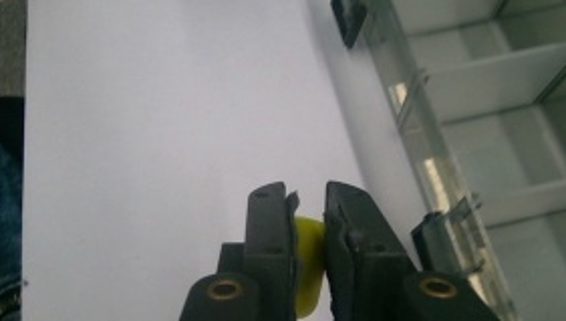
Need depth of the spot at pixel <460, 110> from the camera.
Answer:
Around 18.6 cm.
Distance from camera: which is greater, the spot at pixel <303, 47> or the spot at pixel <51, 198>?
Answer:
The spot at pixel <303, 47>.
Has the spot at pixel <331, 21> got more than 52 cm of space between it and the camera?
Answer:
No.
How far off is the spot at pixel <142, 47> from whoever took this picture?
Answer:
Around 22.0 cm.
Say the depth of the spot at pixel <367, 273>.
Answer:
Around 7.5 cm.
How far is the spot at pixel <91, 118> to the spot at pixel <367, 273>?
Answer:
Around 17.1 cm.
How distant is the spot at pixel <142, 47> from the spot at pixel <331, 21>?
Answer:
Around 9.5 cm.
